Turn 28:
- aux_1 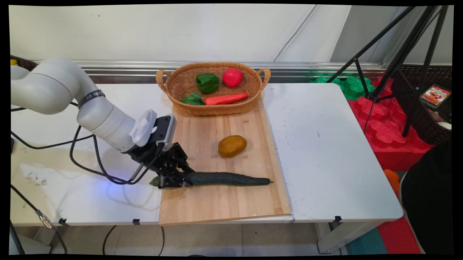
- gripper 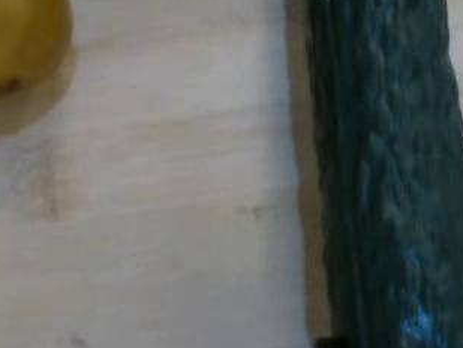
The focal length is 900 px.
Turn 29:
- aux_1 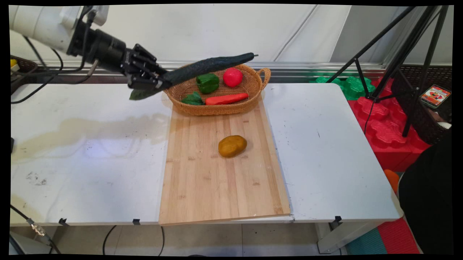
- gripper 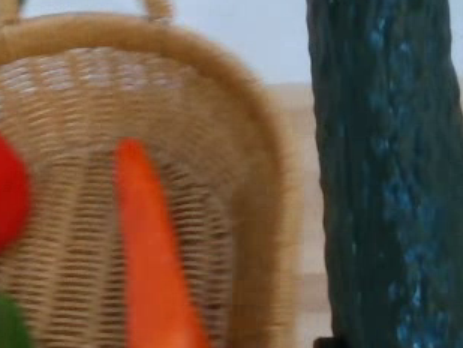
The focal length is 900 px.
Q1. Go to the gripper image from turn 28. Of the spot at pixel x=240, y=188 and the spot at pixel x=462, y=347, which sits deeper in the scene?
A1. the spot at pixel x=240, y=188

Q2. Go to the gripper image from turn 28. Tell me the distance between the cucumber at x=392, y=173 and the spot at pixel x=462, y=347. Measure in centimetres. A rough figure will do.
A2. approx. 4 centimeters

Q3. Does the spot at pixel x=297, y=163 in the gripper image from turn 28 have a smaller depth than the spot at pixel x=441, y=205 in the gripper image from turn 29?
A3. no

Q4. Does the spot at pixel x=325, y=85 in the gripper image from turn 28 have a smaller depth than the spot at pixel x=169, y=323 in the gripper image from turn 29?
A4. yes

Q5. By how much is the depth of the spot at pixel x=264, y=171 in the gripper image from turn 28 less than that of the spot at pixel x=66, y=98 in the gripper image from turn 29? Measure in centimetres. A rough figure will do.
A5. 31 centimeters

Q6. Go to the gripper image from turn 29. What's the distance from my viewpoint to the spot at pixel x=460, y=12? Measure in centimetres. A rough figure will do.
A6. approx. 60 centimeters

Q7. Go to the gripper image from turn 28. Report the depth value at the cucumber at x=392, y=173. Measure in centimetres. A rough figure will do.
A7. approx. 17 centimeters

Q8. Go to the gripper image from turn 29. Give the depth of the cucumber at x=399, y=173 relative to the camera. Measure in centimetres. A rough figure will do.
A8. approx. 17 centimeters

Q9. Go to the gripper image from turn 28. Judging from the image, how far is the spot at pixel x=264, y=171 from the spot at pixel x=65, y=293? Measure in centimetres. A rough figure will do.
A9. approx. 6 centimeters

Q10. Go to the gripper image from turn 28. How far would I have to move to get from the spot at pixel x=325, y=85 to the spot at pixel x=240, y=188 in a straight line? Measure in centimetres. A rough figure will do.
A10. approx. 6 centimeters

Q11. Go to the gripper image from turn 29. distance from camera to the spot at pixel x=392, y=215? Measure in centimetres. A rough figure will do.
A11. approx. 17 centimeters

